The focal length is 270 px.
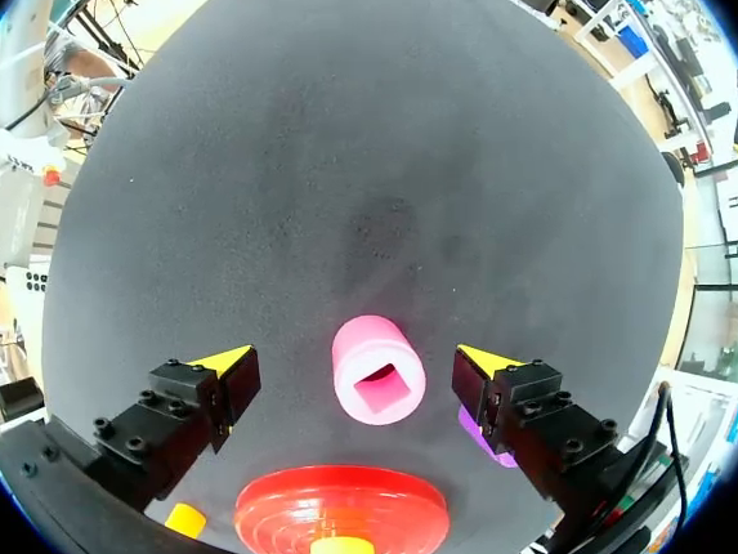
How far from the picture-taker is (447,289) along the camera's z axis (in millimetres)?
147

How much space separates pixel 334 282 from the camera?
0.142m

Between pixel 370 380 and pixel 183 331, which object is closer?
pixel 370 380

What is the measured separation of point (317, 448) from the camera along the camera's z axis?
14.4 centimetres

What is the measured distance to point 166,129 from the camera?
12.9cm

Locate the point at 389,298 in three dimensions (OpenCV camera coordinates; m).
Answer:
(0.011, 0.011, 0.144)

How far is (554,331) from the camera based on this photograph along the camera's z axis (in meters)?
0.153

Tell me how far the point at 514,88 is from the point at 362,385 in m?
0.217

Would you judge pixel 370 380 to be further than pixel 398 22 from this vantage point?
No

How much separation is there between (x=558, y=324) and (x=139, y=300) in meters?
0.282

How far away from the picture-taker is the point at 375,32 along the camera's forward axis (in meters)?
0.137

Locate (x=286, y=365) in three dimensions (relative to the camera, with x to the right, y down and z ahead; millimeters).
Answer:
(-45, 50, 142)

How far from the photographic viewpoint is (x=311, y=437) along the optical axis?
14.4cm

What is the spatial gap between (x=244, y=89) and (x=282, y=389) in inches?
7.46

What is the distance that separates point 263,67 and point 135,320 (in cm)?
19.3

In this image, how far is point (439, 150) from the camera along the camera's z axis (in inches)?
5.67

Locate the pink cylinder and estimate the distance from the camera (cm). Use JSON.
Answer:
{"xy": [379, 370], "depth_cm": 10.0}
